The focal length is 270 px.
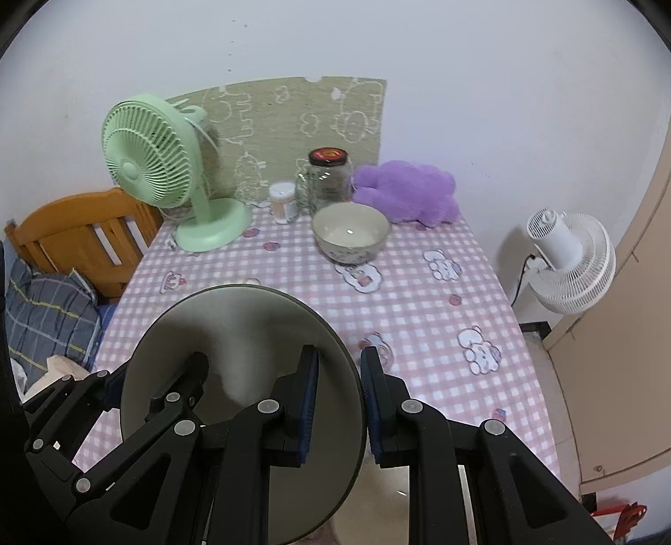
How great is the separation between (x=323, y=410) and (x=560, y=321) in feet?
4.785

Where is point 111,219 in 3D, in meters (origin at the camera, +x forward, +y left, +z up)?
(0.565, 0.633, 0.160)

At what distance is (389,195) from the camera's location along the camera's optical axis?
519 mm

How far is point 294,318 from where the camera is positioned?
0.121 m

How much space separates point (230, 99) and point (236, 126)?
0.209 feet

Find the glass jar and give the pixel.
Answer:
[329,177]

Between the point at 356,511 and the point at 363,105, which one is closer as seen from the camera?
the point at 356,511

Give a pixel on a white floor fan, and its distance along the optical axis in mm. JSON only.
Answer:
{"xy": [569, 261], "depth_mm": 491}

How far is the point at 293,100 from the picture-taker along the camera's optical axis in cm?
45.4

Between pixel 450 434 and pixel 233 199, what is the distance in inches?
24.38

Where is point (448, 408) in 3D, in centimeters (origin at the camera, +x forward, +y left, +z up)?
(28.9, -14.2, -16.8)

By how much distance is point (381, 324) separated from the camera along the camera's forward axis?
380 millimetres

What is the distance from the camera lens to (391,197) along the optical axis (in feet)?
1.697

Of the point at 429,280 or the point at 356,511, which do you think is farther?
the point at 429,280

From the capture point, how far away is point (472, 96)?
43.3cm

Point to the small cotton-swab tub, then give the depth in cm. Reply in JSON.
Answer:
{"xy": [283, 202], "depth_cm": 50.4}

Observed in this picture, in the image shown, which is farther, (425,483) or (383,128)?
(383,128)

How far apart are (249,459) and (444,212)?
55.7 cm

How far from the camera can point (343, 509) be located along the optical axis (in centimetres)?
20.7

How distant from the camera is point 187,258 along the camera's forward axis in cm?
47.5
